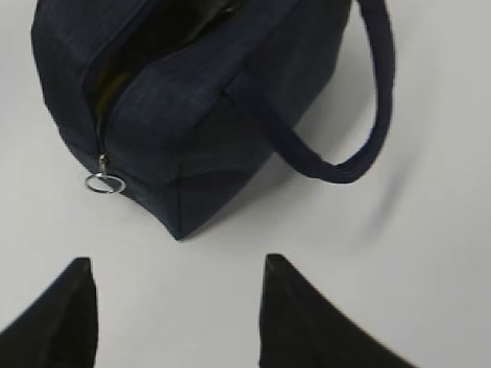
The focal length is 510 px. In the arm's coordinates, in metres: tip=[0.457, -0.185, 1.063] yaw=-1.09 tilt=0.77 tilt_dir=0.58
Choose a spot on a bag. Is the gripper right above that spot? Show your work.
Bag: at (189, 86)
Going straight down, the gripper lands at: (205, 339)
Offset right in the image ≈ -0.001 m
Offset up in the image ≈ 0.122 m
Image right, in the arm's axes = (cos(yaw), sin(yaw)) = (cos(-1.09), sin(-1.09)) = (0.462, -0.887)
Image up, in the arm's axes = (-sin(yaw), cos(yaw)) = (0.887, 0.462)
Move = offset right × image right + offset up × image up = -0.001 × (0.462, -0.887) + 0.122 × (0.887, 0.462) = (0.108, 0.057) m
Target = tip + move = (0.457, -0.185) + (0.108, 0.057) = (0.565, -0.128) m
Length of the move = √(0.108² + 0.057²) = 0.122 m
Lined up (within 0.02 m)? 0.122 ≥ 0.02, so no
